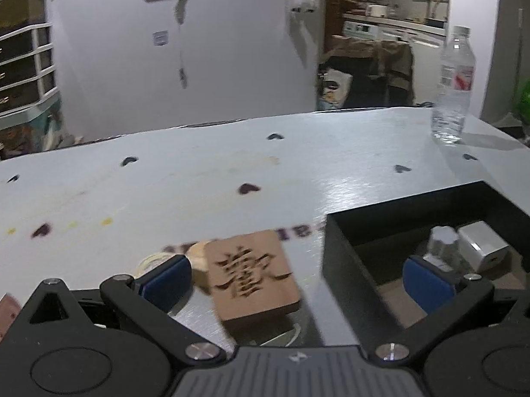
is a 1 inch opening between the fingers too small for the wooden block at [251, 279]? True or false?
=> true
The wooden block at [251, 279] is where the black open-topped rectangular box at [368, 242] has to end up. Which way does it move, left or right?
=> left
